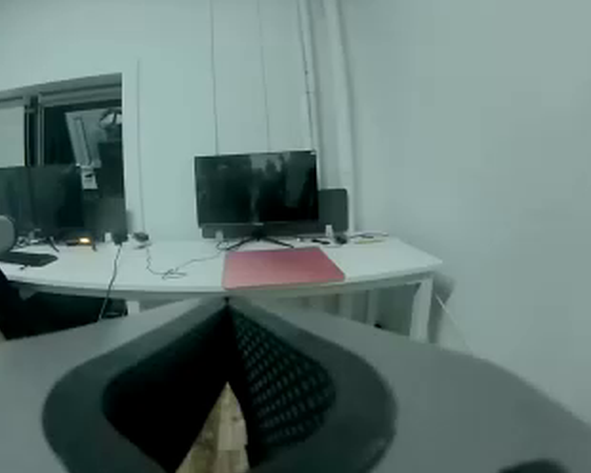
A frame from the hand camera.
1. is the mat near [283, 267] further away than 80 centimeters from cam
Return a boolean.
true
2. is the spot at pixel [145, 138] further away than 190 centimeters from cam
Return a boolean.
false
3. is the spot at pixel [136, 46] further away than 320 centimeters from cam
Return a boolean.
false
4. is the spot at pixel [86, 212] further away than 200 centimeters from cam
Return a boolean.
false
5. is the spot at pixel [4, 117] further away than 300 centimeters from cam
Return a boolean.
false
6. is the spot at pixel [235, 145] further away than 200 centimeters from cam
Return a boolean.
false
